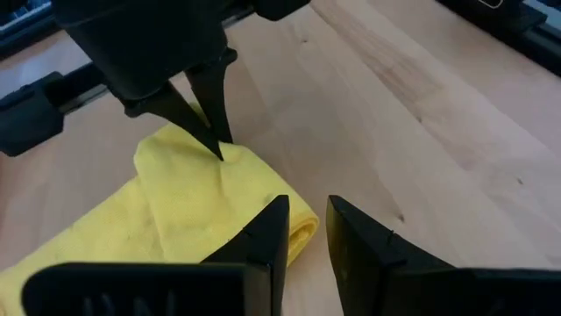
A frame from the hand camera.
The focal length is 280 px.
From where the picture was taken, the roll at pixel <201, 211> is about 19.6 centimetres away.
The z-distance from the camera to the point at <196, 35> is 11.1 centimetres.
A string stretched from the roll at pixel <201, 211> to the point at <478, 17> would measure 27.1 centimetres.
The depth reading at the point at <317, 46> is 27.8 centimetres.
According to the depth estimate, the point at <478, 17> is 23.4 centimetres from the camera.
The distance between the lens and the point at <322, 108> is 23.6 centimetres.
